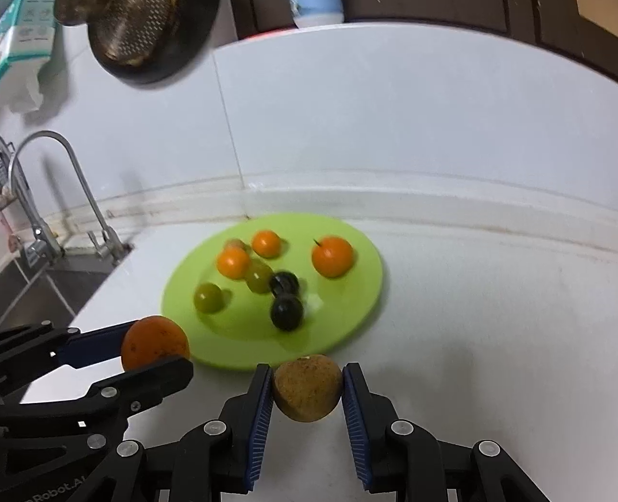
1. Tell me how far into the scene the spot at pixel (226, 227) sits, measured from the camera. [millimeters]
414
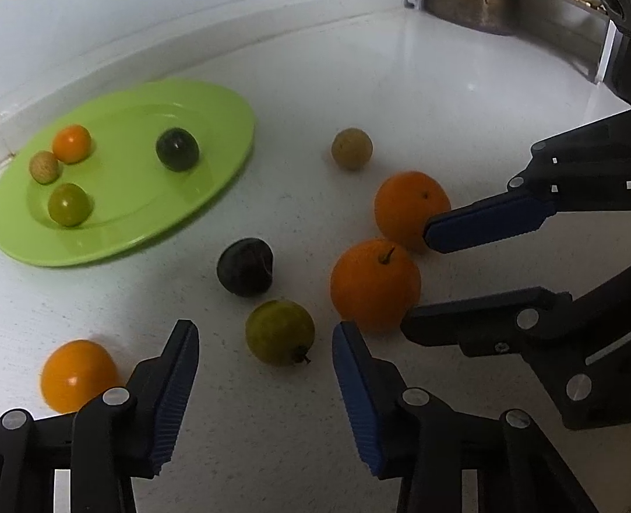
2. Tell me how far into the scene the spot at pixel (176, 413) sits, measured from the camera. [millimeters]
82
